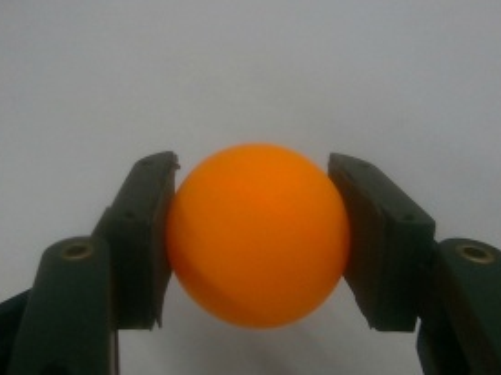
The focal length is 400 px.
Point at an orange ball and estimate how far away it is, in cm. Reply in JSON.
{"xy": [255, 221], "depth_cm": 7.1}
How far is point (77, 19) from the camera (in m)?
0.225
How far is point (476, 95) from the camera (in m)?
0.184
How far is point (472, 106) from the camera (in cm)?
18.1
